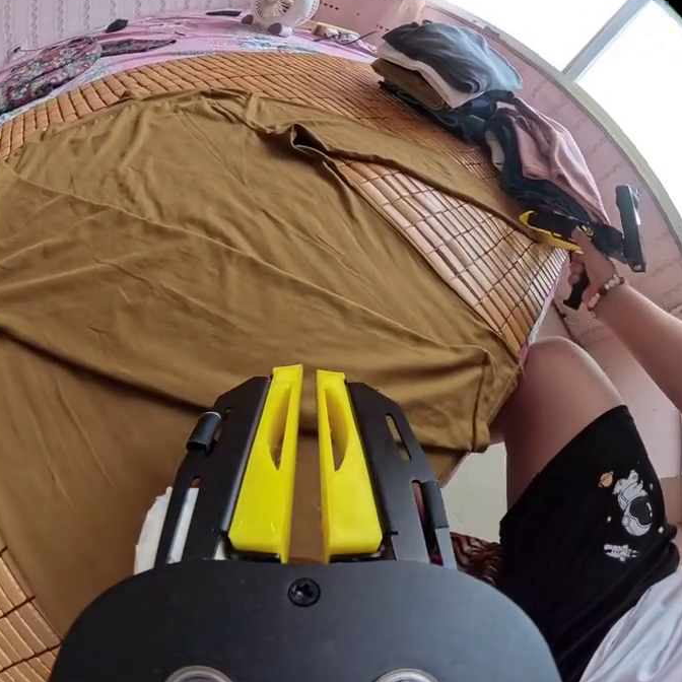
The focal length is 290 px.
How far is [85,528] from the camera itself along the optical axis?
10.0 cm

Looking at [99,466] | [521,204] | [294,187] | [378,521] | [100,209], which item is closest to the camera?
[378,521]

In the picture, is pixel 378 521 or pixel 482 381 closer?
pixel 378 521

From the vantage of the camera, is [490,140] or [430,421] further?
[490,140]

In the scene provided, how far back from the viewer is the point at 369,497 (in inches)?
2.68

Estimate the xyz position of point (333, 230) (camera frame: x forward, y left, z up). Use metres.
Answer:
(0.260, 0.006, 0.104)

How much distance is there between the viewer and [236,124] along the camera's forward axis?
0.293 m

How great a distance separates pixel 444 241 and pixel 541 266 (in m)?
0.245

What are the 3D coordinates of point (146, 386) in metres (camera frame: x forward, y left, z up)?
(0.149, 0.120, -0.026)

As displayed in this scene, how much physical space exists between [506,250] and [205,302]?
413 mm

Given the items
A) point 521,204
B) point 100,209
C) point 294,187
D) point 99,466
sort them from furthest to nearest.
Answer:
point 521,204, point 294,187, point 100,209, point 99,466

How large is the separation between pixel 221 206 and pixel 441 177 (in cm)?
34.2

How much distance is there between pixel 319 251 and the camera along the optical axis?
0.795ft

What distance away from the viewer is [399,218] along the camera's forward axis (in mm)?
305

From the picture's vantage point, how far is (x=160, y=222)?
0.652ft

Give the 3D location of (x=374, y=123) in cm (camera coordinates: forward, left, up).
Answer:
(41.6, -6.6, 37.5)

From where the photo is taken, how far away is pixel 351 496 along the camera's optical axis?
0.223 ft

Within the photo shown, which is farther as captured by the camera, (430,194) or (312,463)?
(430,194)

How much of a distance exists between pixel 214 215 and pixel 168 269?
0.223 feet

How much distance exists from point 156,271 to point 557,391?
0.418 metres

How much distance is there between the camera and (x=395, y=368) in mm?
221

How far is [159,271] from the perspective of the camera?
0.182 metres

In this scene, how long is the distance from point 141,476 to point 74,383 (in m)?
0.076
